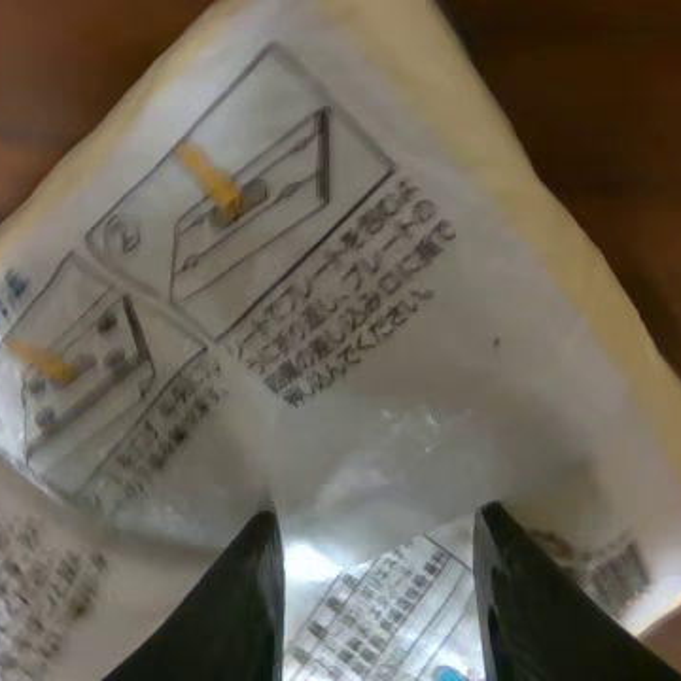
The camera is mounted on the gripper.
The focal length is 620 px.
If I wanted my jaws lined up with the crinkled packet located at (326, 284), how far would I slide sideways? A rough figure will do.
Estimate: 5 mm to the left.
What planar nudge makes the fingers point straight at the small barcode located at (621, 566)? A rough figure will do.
Adjust 47 mm to the right and 11 mm down.
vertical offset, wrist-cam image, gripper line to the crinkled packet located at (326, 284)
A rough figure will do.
38 mm up.
